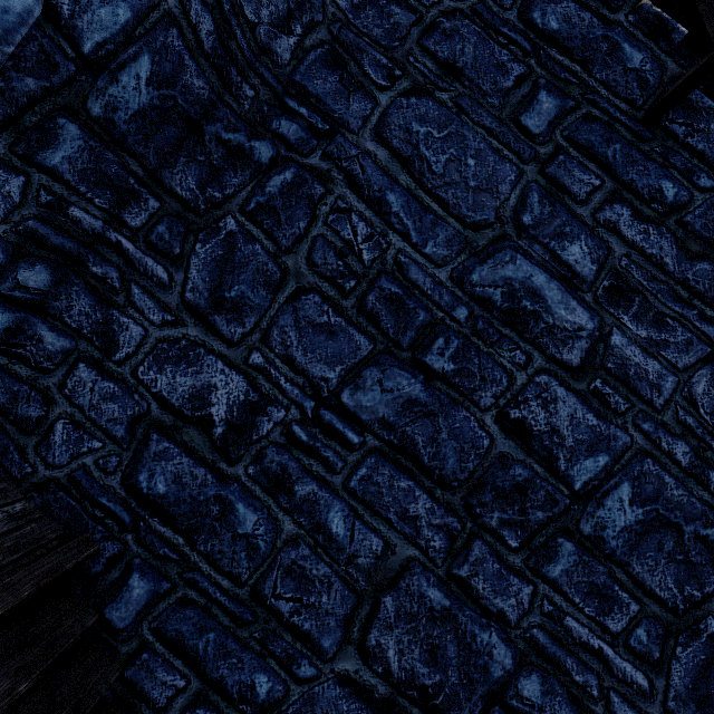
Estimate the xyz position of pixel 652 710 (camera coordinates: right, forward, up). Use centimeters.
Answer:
(215, 261, -258)

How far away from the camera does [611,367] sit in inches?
107

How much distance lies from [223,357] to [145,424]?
779mm

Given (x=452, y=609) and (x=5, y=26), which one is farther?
(x=452, y=609)

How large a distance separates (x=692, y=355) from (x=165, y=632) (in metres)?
4.47

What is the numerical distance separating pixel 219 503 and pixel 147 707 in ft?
5.12

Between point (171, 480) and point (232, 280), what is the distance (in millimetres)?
1587

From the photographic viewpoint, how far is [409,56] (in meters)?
2.83

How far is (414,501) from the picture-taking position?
2.68 meters

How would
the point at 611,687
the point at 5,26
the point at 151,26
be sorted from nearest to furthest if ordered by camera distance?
the point at 5,26 → the point at 151,26 → the point at 611,687

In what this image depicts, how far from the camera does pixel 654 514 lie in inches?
105

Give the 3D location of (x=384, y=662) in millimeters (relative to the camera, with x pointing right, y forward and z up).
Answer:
(201, 2631, -2249)

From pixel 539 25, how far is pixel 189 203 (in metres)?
3.11

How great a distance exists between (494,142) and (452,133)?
34cm

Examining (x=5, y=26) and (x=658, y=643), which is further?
(x=658, y=643)

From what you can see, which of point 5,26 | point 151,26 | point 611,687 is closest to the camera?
point 5,26

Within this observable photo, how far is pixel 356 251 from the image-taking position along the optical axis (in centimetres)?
277

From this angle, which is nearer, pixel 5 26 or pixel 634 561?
pixel 5 26

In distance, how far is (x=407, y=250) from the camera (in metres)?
2.76

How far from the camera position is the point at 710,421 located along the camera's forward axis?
106 inches

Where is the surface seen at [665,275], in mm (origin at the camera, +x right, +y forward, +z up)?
(2371, 2744, 630)

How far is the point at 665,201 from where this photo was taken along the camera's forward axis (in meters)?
2.77

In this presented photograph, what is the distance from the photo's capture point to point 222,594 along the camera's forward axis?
2660mm
